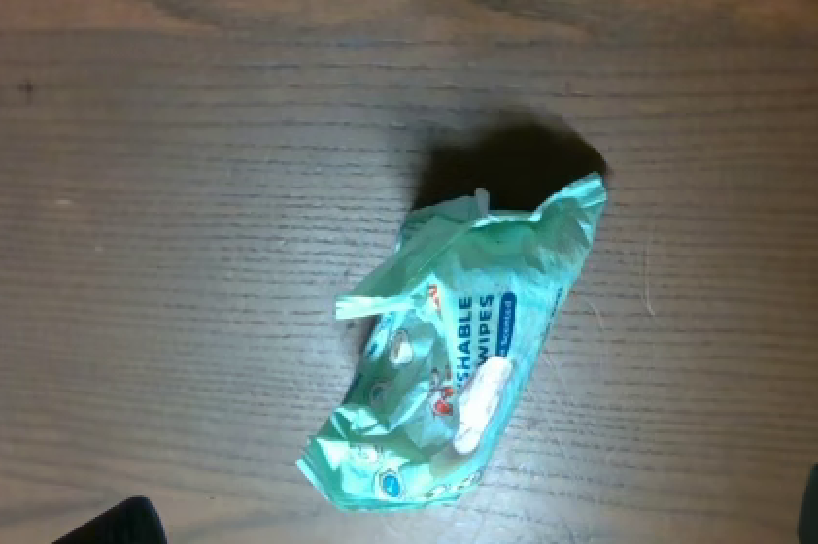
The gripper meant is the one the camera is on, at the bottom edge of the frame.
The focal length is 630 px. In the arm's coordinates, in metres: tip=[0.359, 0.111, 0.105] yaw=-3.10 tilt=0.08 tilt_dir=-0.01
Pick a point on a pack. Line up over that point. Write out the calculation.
Pack: at (451, 356)
Spot straight below the gripper: (486, 328)
Error right in the picture ≈ -0.008 m
Error up in the picture ≈ -0.008 m
Picture right, in the arm's axes = (cos(yaw), sin(yaw)) = (cos(-3.10), sin(-3.10)) = (-0.999, -0.042)
Picture up, in the arm's axes = (-sin(yaw), cos(yaw)) = (0.042, -0.999)
Move = error right × picture right + error up × picture up = -0.008 × (-0.999, -0.042) + (-0.008) × (0.042, -0.999) = (0.008, 0.008) m
Target = tip + move = (0.359, 0.111) + (0.008, 0.008) = (0.367, 0.119) m
Distance to move = √(0.008² + 0.008²) = 0.011 m
Lined up before moving (within 0.02 m)? 0.011 < 0.02, so yes
